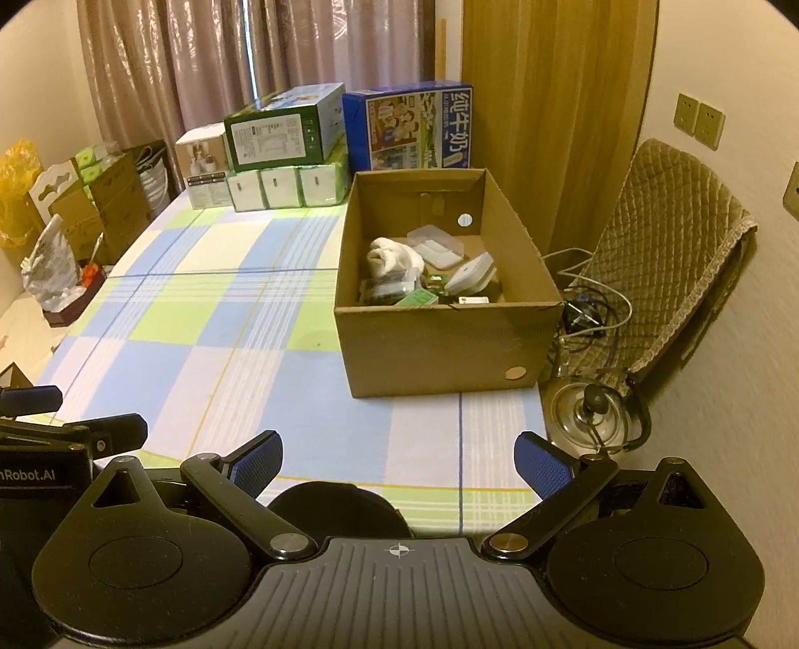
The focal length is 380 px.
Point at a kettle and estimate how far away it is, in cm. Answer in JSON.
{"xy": [595, 415], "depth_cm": 54.5}
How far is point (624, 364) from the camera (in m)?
0.791
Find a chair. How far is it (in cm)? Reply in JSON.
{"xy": [669, 259], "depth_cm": 63.3}
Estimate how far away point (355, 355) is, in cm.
36.8
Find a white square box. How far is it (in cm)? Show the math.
Position in the image: (470, 271)
Opposite edges: (454, 296), (492, 258)
Size in pixels = sqrt((492 - 454)**2 + (296 - 258)**2) = 54 px
Physical size ~ 7.5 cm
Depth = focal length * physical size / size in pixels = 380 * 7.5 / 54 = 52.8 cm
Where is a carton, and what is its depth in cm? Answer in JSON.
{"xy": [440, 339], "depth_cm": 35.3}
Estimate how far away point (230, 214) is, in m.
0.752
